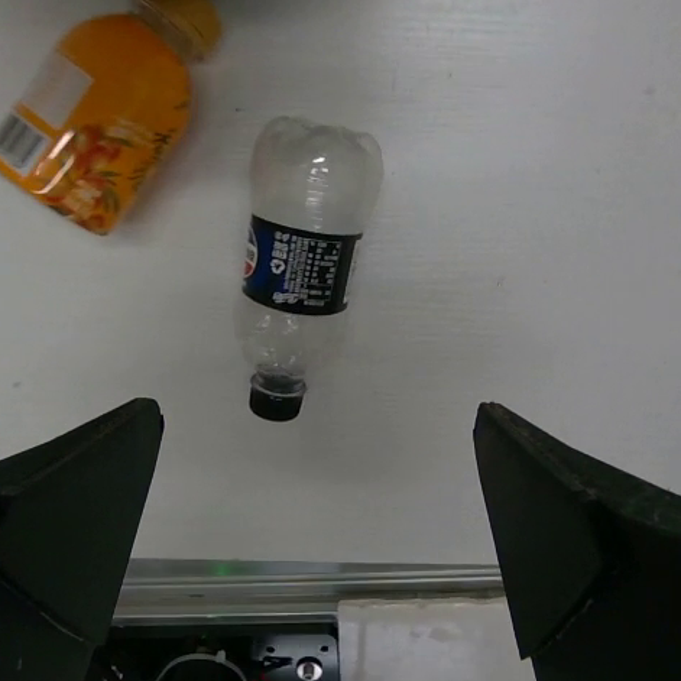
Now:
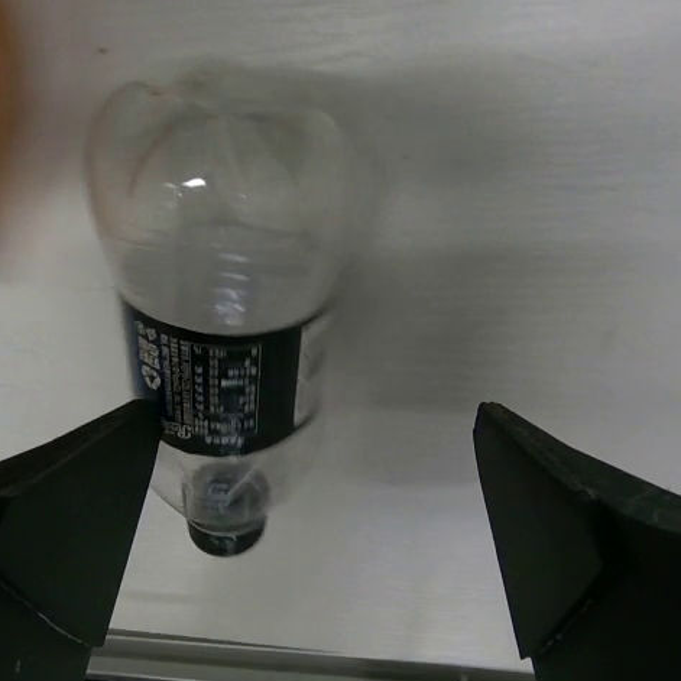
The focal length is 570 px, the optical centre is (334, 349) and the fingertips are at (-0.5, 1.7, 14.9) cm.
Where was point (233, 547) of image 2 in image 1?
[282, 410]
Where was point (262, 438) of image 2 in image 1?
[331, 306]
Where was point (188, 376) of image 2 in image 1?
[303, 260]
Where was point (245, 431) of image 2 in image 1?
[325, 298]
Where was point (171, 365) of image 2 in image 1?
[294, 254]
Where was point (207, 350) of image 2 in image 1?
[317, 243]
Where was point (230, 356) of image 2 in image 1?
[328, 246]
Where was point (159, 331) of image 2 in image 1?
[292, 234]
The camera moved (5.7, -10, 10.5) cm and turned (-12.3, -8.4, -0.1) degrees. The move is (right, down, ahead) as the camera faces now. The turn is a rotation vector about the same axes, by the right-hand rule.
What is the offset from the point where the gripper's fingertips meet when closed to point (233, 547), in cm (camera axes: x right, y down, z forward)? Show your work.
In image 1: (282, 410)
Lens distortion: small
Without the rotation = (282, 410) rotated by (12.3, 8.4, 0.1) degrees = (366, 287)
Parallax in y = 287 - 547 = -260 px
Pixels from centre = 287 - 349 = -62 px
Depth = (focal length × move down - pixels from centre × move ahead) / parallax = (570 × (-10) - (-62) × 10.5) / (-260) = (-5700 - (-651)) / (-260) = -5049 / (-260) = 19.4 cm
Right of the camera = (x - centre x) × depth / focal length = (233 - 334) × 19.4 / 570 = -3.4 cm
Down from the camera = (y - centre y) × depth / focal length = (547 - 349) × 19.4 / 570 = 6.7 cm
Offset = (right, down, depth) - fingertips = (-3.4, 6.7, 19.4) - (-0.5, 1.7, 14.9) = (-2.9, 5.0, 4.5) cm
Between the fingers? no
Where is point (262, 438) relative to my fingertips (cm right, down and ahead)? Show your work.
In image 1: (331, 306)
Lens distortion: small
Without the rotation = (331, 306) rotated by (12.3, 8.4, 0.1) degrees = (417, 178)
Parallax in y = 178 - 438 = -260 px
Pixels from centre = 178 - 349 = -171 px
Depth = (focal length × move down - pixels from centre × move ahead) / parallax = (570 × (-10) - (-171) × 10.5) / (-260) = (-5700 - (-1795.5)) / (-260) = -3904.5 / (-260) = 15.0 cm
Right of the camera = (x - centre x) × depth / focal length = (262 - 334) × 15.0 / 570 = -1.9 cm
Down from the camera = (y - centre y) × depth / focal length = (438 - 349) × 15.0 / 570 = 2.3 cm
Offset = (right, down, depth) - fingertips = (-1.9, 2.3, 15.0) - (-0.5, 1.7, 14.9) = (-1.4, 0.6, 0.1) cm
Between the fingers? yes
